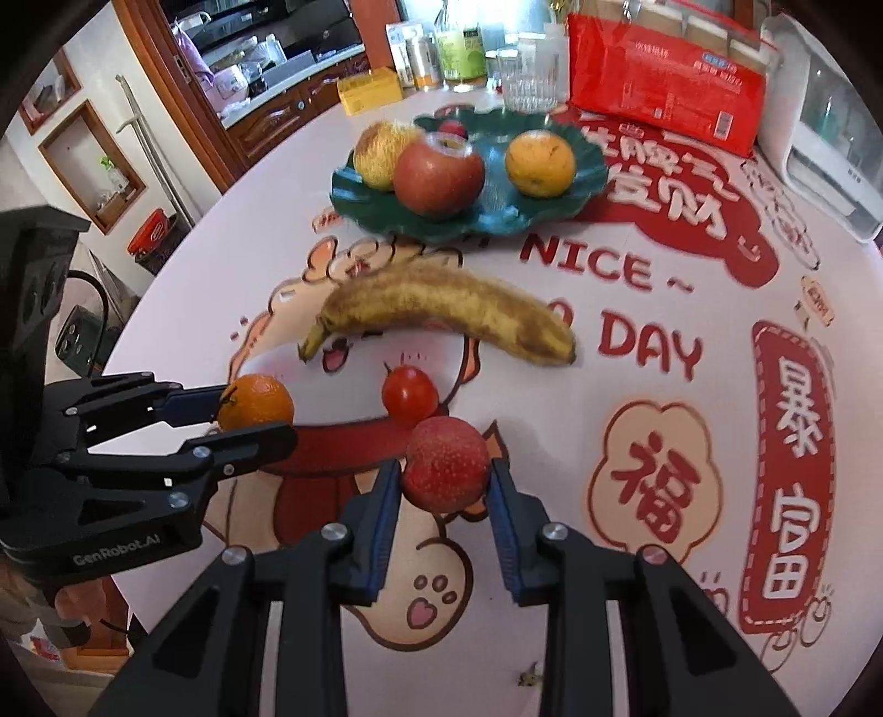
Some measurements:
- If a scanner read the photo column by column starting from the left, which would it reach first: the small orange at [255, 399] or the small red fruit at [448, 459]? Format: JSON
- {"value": "the small orange"}
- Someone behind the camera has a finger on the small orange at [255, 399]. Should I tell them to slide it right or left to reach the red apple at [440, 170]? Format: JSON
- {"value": "right"}
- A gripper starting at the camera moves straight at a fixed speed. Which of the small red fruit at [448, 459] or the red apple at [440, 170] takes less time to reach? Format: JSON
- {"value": "the small red fruit"}
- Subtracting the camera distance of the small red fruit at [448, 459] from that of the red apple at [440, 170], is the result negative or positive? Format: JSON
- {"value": "positive"}
